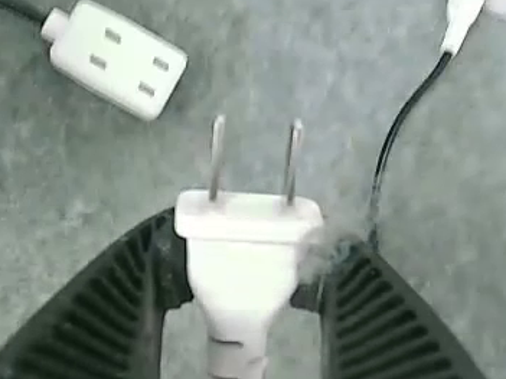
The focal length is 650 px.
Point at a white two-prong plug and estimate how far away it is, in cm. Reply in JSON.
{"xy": [248, 239], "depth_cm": 10.7}
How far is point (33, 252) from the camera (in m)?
0.262
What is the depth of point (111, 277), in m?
0.104
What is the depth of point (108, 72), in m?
0.261
